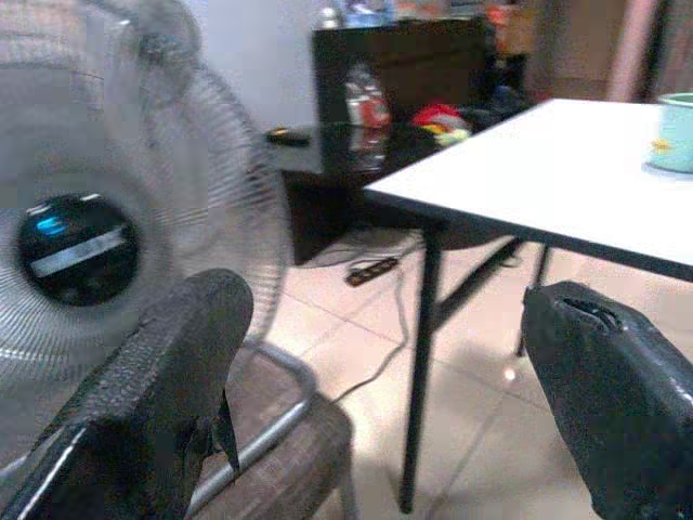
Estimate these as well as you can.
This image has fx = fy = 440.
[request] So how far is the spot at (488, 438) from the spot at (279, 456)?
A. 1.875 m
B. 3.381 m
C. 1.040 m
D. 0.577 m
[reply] D. 0.577 m
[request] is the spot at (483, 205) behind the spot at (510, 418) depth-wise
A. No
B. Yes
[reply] A. No
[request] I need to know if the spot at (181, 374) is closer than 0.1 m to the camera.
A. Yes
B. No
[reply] A. Yes
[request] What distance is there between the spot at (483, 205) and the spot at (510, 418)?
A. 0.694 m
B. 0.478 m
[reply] A. 0.694 m
